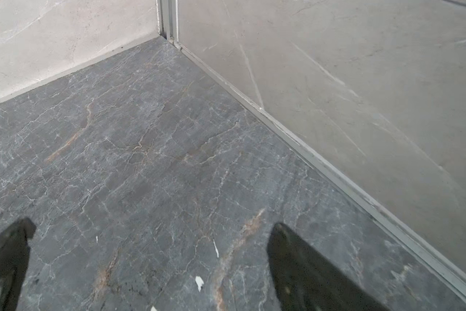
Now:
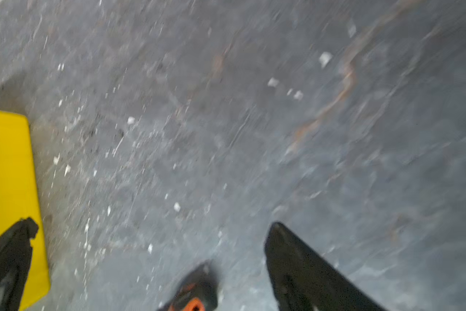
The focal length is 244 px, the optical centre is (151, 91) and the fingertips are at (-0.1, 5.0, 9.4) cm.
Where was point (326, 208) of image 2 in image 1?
out of view
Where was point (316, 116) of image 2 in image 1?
out of view
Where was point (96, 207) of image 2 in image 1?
out of view
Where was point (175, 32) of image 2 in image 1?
[61, 236]
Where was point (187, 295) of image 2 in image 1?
out of view
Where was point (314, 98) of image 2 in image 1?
out of view
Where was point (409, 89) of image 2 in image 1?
out of view
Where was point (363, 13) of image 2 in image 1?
[222, 235]
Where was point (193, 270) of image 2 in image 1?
out of view
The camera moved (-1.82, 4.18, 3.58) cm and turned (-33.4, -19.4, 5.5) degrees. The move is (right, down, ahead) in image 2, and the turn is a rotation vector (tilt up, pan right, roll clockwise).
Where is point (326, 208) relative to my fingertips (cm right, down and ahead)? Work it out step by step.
In image 1: out of view, so can't triangulate
Depth ≈ 20.4 cm
Right of the camera ≈ 14.7 cm
Down from the camera ≈ 9.2 cm
Offset = (right, down, depth) - fingertips = (14.7, 9.2, 20.4) - (-0.1, 5.0, 9.4) = (14.8, 4.2, 11.0) cm
Between the fingers? no
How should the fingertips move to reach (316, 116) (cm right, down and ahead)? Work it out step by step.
In image 1: out of view, so can't triangulate
Depth ≈ 22.0 cm
Right of the camera ≈ 14.9 cm
Down from the camera ≈ 2.1 cm
Offset = (right, down, depth) - fingertips = (14.9, 2.1, 22.0) - (-0.1, 5.0, 9.4) = (15.0, -2.9, 12.6) cm
Between the fingers? no
